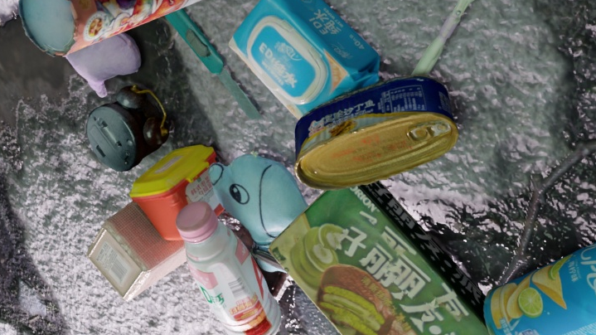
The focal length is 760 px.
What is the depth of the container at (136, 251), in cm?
89.4
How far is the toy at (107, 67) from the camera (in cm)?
89.1
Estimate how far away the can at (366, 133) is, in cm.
67.0
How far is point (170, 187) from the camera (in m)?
0.811
